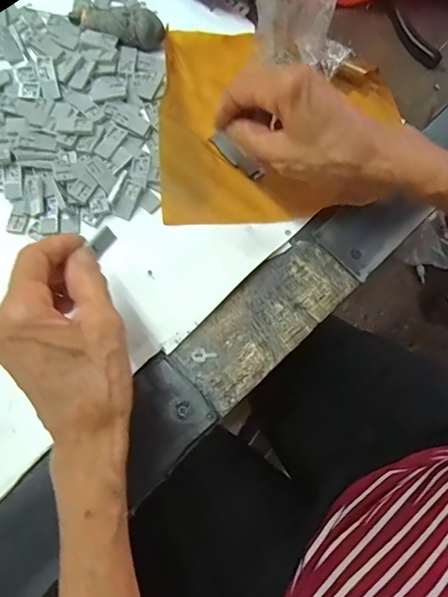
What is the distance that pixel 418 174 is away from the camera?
271 millimetres

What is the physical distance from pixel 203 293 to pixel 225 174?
98 millimetres

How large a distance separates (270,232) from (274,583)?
285 millimetres

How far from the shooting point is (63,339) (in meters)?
0.220

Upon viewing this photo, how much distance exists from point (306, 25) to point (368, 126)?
15.1 centimetres

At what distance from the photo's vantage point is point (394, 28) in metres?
0.411

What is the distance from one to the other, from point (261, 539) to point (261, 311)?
0.207 metres

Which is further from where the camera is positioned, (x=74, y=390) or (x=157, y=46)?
(x=157, y=46)

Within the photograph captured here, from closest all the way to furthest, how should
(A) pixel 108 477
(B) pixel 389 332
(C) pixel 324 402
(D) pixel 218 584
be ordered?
(A) pixel 108 477 → (D) pixel 218 584 → (C) pixel 324 402 → (B) pixel 389 332

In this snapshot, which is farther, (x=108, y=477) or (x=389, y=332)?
(x=389, y=332)

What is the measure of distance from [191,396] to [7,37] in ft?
1.103

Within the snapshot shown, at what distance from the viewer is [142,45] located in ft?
1.283

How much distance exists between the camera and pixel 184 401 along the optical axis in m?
0.303

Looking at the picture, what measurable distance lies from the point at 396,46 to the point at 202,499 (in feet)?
1.448

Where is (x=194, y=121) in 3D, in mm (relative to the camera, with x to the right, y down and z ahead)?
(-24, -146, 380)

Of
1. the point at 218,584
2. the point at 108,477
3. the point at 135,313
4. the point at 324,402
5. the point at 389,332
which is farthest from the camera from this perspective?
the point at 389,332

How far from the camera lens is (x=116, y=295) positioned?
13.10 inches

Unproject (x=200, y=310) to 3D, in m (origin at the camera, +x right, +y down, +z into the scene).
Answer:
(-0.016, 0.008, 0.328)

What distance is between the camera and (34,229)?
345 mm

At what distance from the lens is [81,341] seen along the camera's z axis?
224 millimetres

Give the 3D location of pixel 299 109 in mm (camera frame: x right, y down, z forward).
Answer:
(44, -110, 268)

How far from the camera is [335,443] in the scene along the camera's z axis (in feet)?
1.406

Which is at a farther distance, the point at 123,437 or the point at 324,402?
the point at 324,402
